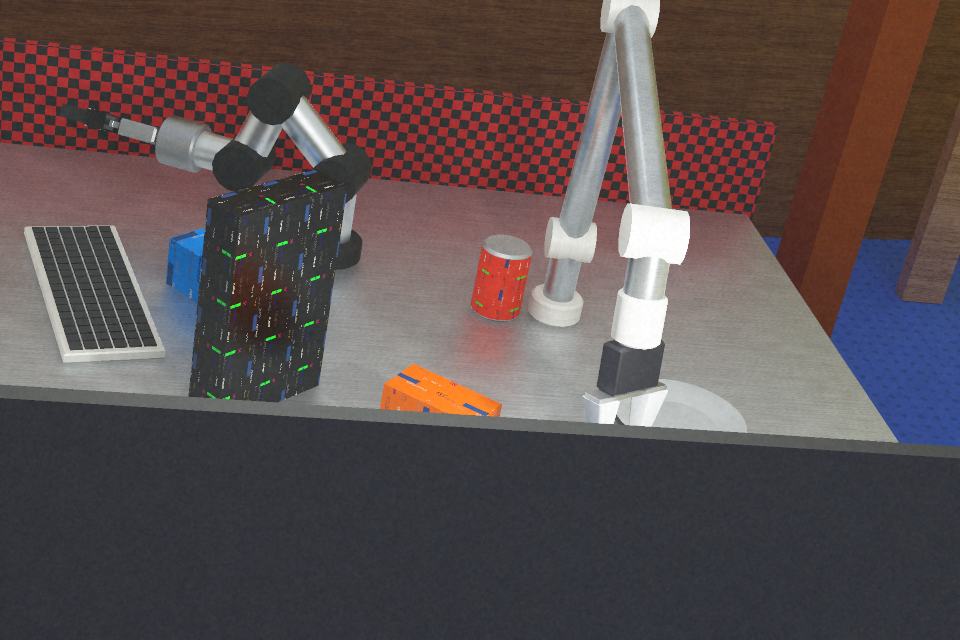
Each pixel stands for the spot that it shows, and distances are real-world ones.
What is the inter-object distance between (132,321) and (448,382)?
1.457 feet

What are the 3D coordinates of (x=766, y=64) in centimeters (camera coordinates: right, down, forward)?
(86.9, -77.5, 469.9)

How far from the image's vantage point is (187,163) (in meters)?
2.292

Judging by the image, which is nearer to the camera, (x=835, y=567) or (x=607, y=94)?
(x=835, y=567)

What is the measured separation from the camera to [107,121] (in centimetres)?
230.6

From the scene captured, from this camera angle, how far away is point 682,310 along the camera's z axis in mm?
2410

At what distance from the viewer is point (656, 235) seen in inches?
66.19

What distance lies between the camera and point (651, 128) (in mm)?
1817

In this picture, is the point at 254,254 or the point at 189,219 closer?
the point at 254,254

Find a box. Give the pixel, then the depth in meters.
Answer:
[266, 288], 1.864 meters

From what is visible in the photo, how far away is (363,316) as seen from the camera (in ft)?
7.278

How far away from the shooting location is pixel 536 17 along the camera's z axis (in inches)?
172.75

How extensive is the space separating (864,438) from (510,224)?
2.348 ft

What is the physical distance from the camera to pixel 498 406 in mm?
1922

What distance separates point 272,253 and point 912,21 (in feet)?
6.785

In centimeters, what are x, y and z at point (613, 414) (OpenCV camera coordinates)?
(15.1, 10.7, 174.8)

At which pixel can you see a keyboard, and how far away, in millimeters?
(92,294), 2106 millimeters

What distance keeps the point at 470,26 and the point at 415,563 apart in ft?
10.260

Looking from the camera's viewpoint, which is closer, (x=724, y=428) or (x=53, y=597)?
(x=53, y=597)
